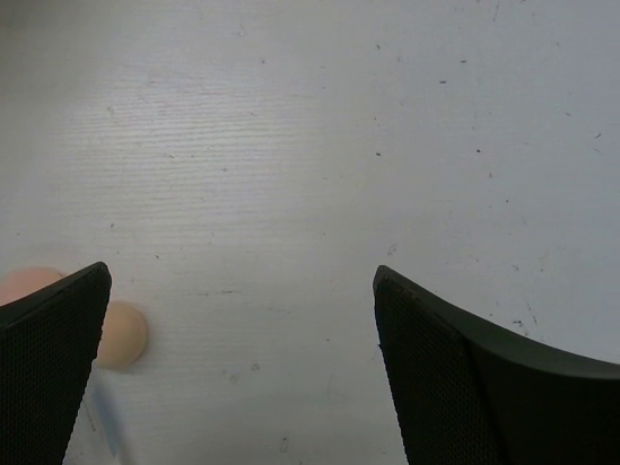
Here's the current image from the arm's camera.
### Relative to my fingertips, how far to the side is the sponges at column 118, row 333?
(A) 71 mm left
(B) 71 mm right
(A) 71 mm left

### Ignoring left-right and up-down, how far ahead of the fingers along the approach axis is the sponges at column 118, row 333?
(A) 26 mm
(B) 12 mm
(A) 26 mm

